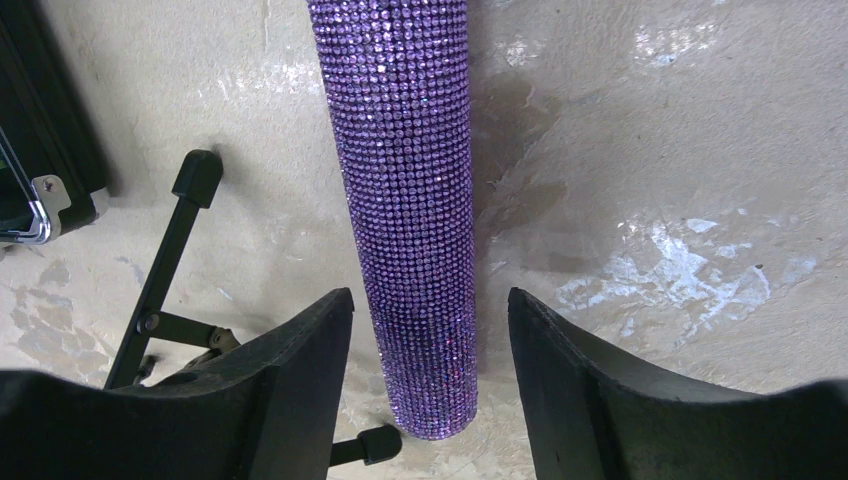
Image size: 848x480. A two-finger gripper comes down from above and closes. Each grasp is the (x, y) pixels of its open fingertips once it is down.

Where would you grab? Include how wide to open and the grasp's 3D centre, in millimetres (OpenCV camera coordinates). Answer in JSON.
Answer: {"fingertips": [[141, 277], [202, 291]], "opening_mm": 28, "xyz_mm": [-100, 15, 165]}

